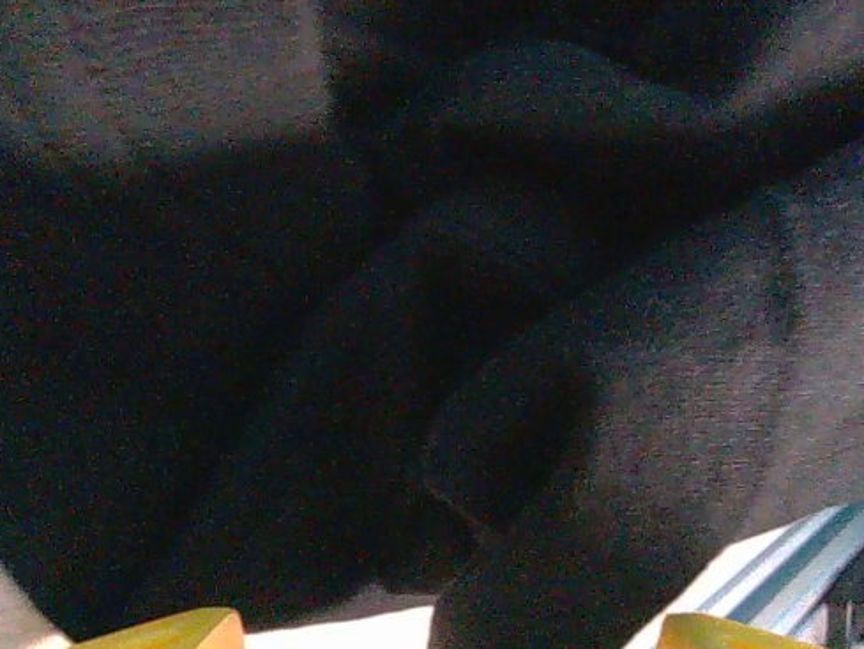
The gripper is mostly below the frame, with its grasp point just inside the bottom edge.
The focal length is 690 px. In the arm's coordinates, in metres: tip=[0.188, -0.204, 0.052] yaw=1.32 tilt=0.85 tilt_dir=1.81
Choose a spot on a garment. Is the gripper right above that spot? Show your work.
Garment: at (269, 253)
Going straight down, the gripper lands at: (324, 585)
Gap right in the picture ≈ -0.011 m
Gap up in the picture ≈ 0.054 m
Picture right, in the arm's axes = (cos(yaw), sin(yaw)) = (cos(1.32), sin(1.32)) = (0.248, 0.969)
Picture up, in the arm's axes = (-sin(yaw), cos(yaw)) = (-0.969, 0.248)
Move = gap right × picture right + gap up × picture up = -0.011 × (0.248, 0.969) + 0.054 × (-0.969, 0.248) = (-0.055, 0.003) m
Goal = tip + move = (0.188, -0.204) + (-0.055, 0.003) = (0.133, -0.201) m
Distance to move = √((-0.055)² + 0.003²) = 0.055 m
Lined up (within 0.02 m)? 0.055 ≥ 0.02, so no
